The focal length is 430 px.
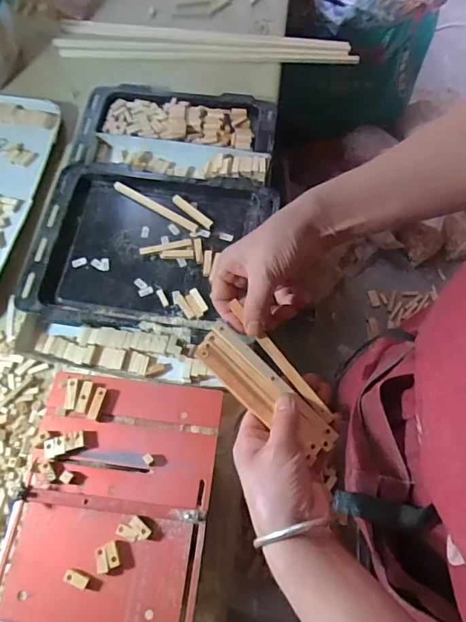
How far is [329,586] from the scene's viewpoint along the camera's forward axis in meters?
0.287

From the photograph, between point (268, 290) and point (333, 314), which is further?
point (333, 314)

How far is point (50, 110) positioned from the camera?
828 millimetres

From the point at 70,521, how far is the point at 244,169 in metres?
0.538

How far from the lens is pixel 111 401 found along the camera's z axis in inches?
19.27

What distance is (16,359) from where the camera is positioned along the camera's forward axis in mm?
634

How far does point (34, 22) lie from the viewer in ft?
3.002

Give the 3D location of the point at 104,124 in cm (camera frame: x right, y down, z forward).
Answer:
(-24.1, -34.9, 81.5)

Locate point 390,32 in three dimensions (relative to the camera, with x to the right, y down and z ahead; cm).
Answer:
(41.5, -73.1, 114.0)

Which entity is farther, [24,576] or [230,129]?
[230,129]

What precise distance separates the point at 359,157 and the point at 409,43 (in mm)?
346

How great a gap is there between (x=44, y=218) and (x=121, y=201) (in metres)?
0.118

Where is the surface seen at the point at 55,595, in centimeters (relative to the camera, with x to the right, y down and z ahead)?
(-16.8, 26.9, 41.0)

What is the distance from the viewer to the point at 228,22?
92.0cm

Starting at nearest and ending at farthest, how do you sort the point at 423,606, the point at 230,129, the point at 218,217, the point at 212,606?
the point at 423,606 → the point at 212,606 → the point at 218,217 → the point at 230,129

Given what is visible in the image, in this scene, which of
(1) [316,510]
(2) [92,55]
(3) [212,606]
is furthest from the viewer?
(2) [92,55]

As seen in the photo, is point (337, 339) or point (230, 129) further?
point (337, 339)

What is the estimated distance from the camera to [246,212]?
26.19 inches

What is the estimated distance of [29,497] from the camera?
0.430 metres

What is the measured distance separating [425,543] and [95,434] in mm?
335

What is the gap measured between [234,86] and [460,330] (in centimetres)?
84.2

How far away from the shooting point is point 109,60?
0.893 metres

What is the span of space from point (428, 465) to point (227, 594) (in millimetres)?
354
